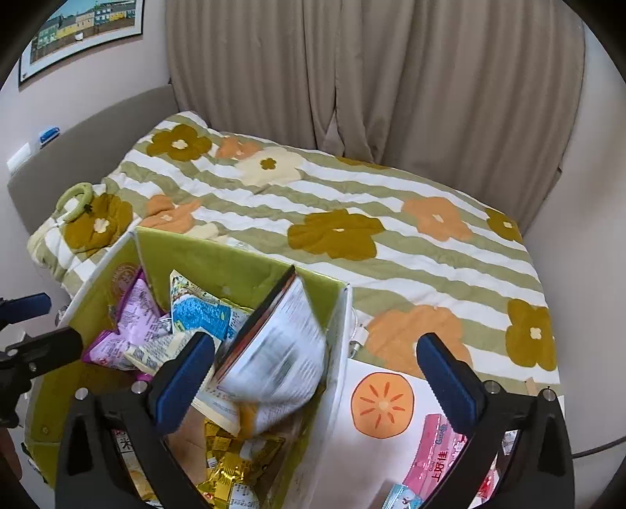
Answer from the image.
Give the depth of the green box seen at (x=234, y=269) relative to the camera. (Unit: cm)
Answer "None" if you can't see it.
22.7 cm

